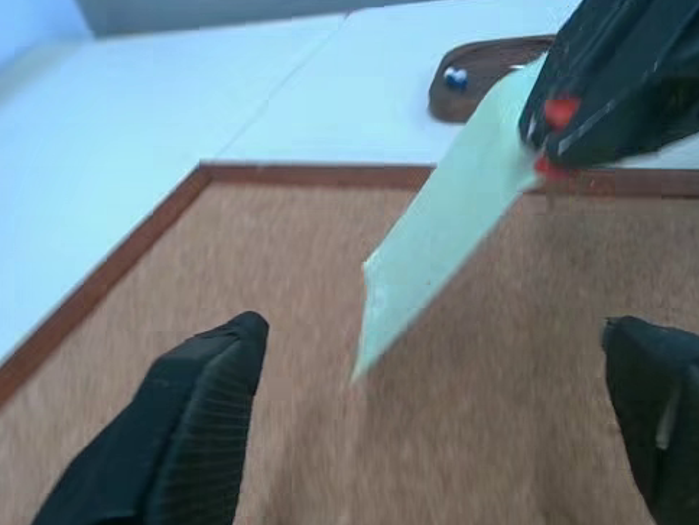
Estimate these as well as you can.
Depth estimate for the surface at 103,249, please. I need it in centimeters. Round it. 30 centimeters
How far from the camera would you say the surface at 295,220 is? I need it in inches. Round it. 10 inches
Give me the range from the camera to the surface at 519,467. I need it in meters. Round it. 0.15 meters
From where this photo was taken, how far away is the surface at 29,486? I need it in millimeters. 179 millimeters
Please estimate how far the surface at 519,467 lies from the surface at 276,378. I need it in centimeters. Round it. 8 centimeters
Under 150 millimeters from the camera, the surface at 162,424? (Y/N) Y
